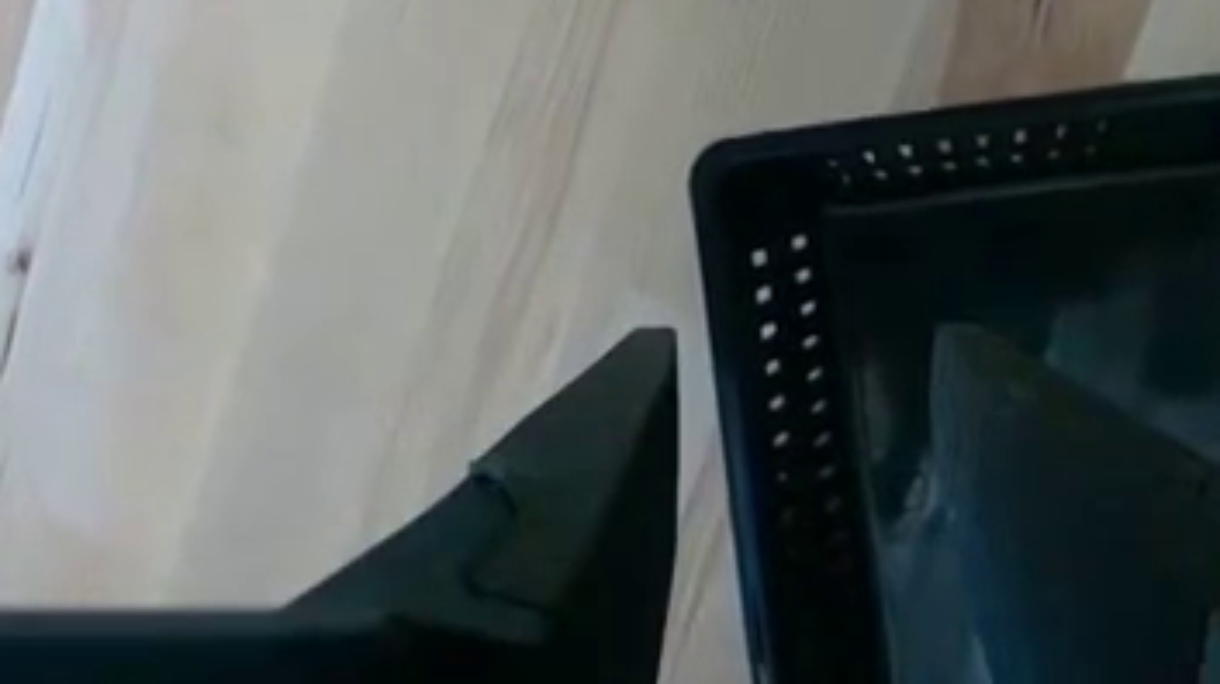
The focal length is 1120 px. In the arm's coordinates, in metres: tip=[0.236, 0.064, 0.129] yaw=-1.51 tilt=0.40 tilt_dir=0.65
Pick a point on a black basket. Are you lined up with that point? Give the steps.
Black basket: at (1159, 302)
Spot straight below the gripper: (913, 265)
Gap right in the image ≈ 0.051 m
Gap up in the image ≈ -0.007 m
Image right, in the arm's axes = (cos(yaw), sin(yaw)) = (cos(-1.51), sin(-1.51)) = (0.061, -0.998)
Image up, in the arm's axes = (-sin(yaw), cos(yaw)) = (0.998, 0.061)
Move = gap right × image right + gap up × image up = 0.051 × (0.061, -0.998) + (-0.007) × (0.998, 0.061) = (-0.004, -0.051) m
Target = tip + move = (0.236, 0.064) + (-0.004, -0.051) = (0.232, 0.013) m
Distance to move = √((-0.004)² + (-0.051)²) = 0.051 m
Lined up (within 0.02 m)? 0.051 ≥ 0.02, so no
